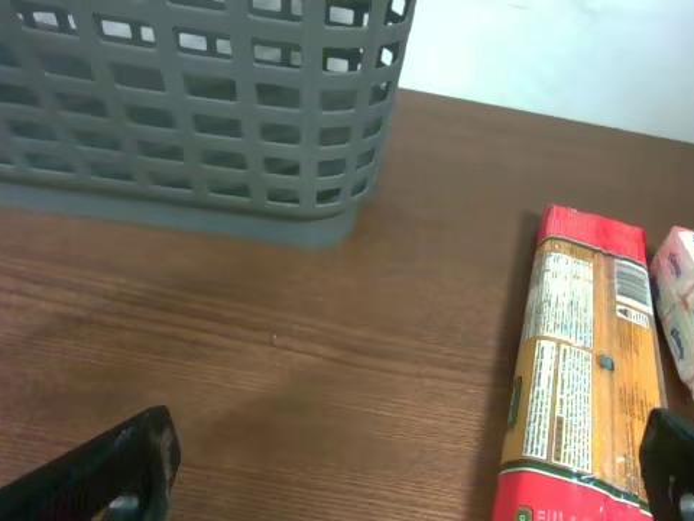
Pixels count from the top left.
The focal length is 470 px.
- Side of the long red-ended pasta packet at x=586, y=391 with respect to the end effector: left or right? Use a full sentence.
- Compared with the jaws, the long red-ended pasta packet at x=586, y=391 is off to the right.
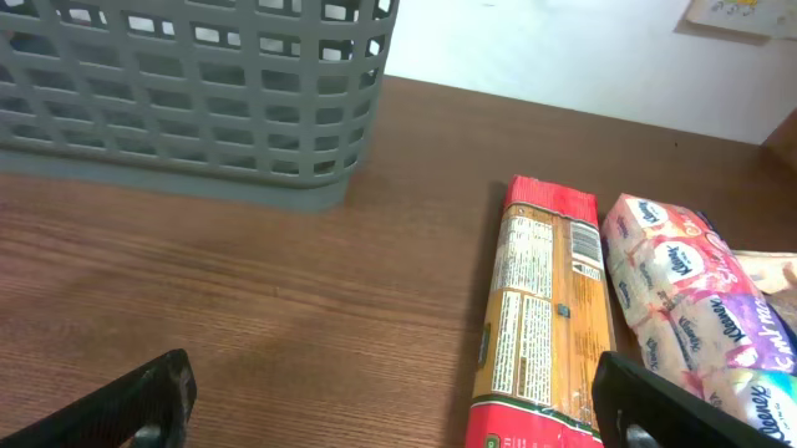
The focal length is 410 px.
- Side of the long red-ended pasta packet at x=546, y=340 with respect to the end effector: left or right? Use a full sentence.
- Compared with the jaws, the long red-ended pasta packet at x=546, y=340 is off to the right.
